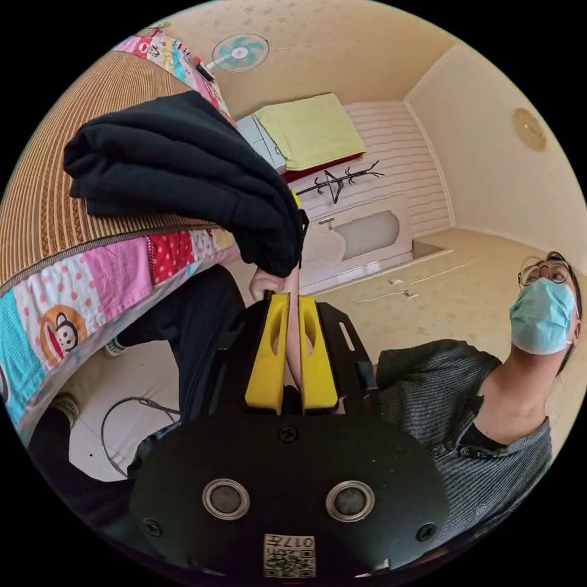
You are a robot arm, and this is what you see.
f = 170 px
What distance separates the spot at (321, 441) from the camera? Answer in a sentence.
It's roughly 4.3 centimeters from the lens.
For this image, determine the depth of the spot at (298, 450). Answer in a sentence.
It's 4.1 centimeters away.
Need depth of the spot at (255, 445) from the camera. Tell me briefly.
Looks like 4.2 centimeters.
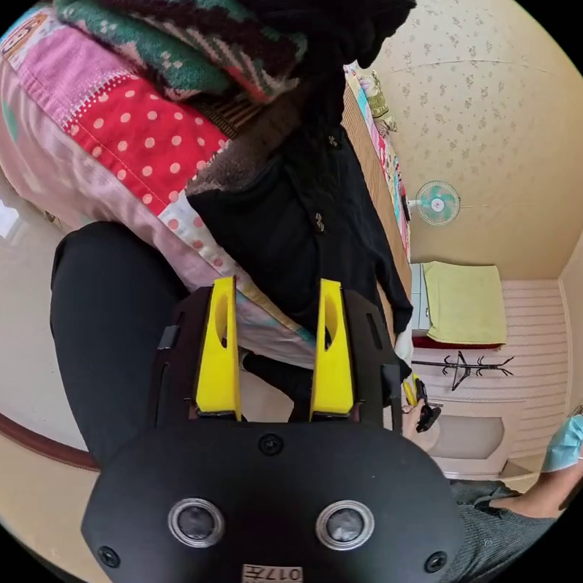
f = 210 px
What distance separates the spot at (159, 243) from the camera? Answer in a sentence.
It's roughly 18.6 centimeters from the lens.
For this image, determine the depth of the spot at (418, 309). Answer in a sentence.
It's 240.3 centimeters away.
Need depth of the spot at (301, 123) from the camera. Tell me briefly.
Looks like 24.3 centimeters.
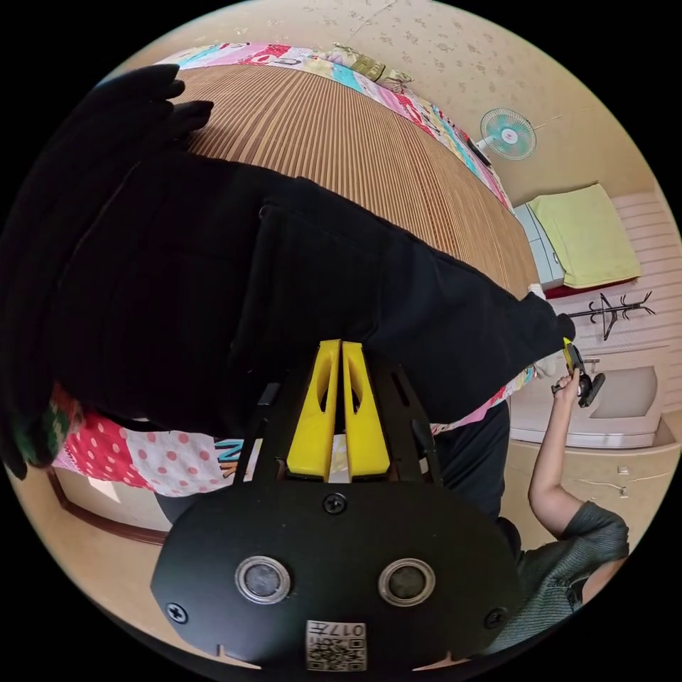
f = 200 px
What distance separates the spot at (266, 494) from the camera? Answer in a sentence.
It's roughly 4.7 centimeters from the lens.
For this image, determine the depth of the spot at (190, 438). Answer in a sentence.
It's 13.3 centimeters away.
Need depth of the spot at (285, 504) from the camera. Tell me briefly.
Looks like 4.5 centimeters.
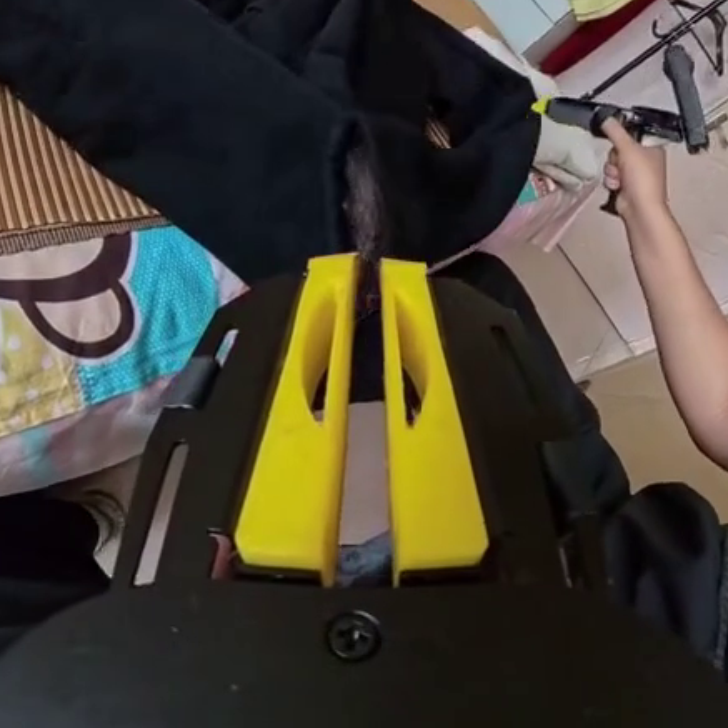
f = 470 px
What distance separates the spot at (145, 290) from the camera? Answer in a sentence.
It's roughly 33.3 centimeters from the lens.
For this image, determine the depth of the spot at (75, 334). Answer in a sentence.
It's 29.4 centimeters away.
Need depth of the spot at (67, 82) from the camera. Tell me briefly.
Looks like 27.2 centimeters.
